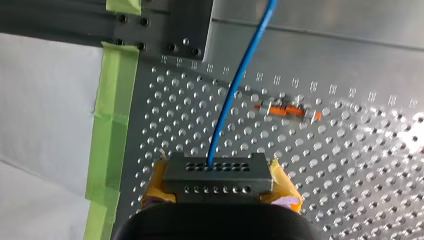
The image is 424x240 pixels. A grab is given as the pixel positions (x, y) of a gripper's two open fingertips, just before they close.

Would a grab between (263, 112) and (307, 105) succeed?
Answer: No

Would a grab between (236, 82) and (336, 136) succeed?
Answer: Yes

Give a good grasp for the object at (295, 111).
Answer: [[278, 129], [290, 87]]

